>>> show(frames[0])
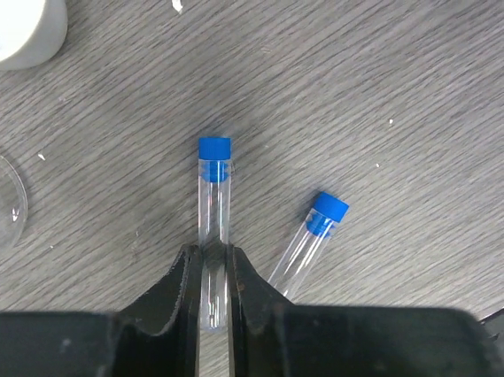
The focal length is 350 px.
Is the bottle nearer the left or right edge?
Right.
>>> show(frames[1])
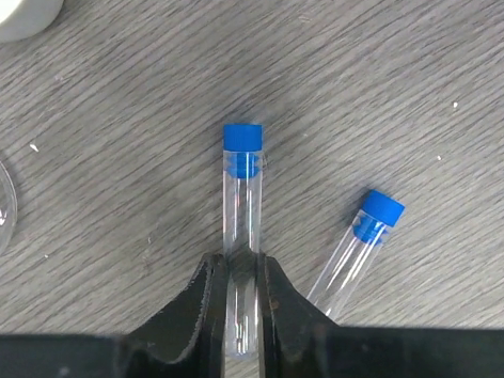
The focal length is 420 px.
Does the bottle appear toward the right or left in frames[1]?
Right.
